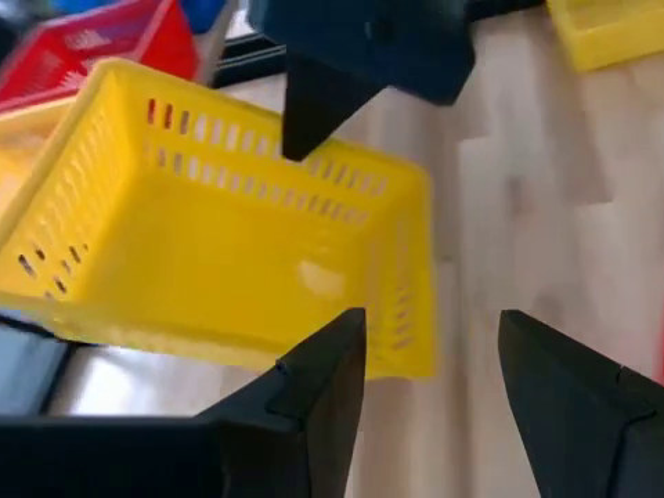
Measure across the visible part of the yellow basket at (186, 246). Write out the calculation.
Actual span: about 17.1 cm
Edges: (31, 175), (433, 319)
Span in the image = sqrt((433 - 31)^2 + (319 - 175)^2) = 427 px
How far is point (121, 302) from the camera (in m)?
0.198
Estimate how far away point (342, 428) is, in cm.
7.7
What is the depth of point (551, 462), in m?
0.080
